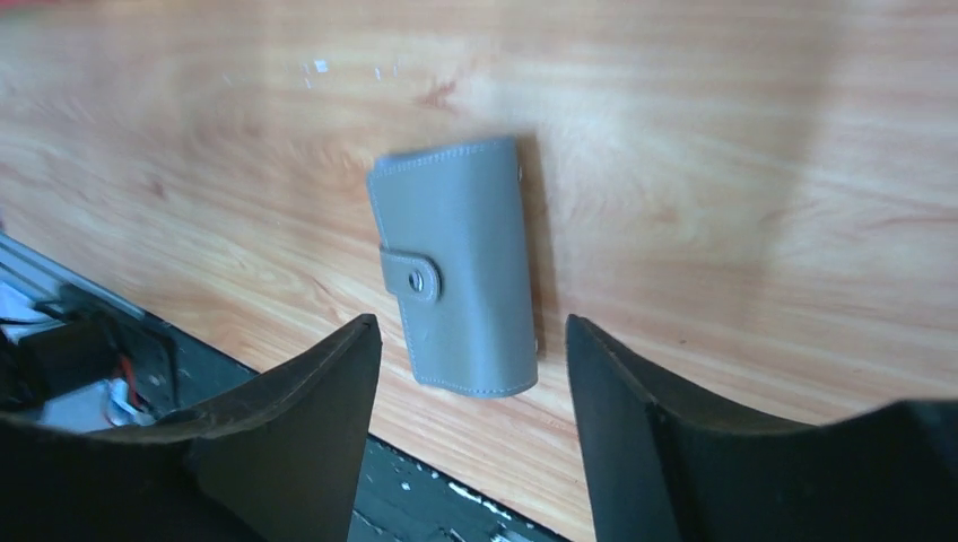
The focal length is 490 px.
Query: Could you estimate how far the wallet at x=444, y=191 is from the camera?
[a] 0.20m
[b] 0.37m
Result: a
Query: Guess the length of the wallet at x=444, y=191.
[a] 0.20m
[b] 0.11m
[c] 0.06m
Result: b
